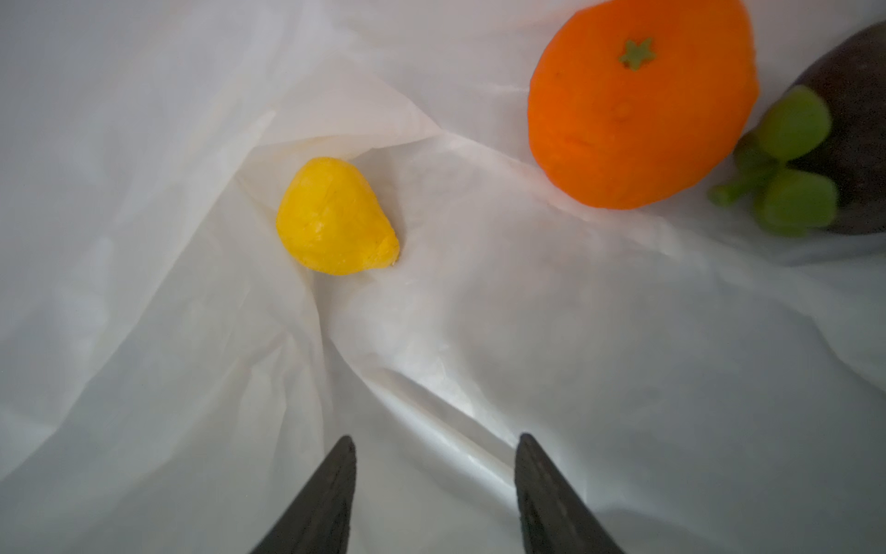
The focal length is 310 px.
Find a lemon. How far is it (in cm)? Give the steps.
Location: (336, 218)
Edges: (284, 246), (377, 199)
Apparent size = √((377 - 284)² + (246 - 199)²) = 104 px
True size ≈ 4.8 cm
Depth = focal length × true size / apparent size = 310 × 4.8 / 104 = 14.3 cm
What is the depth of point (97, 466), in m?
0.242
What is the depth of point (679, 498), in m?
0.121
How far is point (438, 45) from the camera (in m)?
0.185
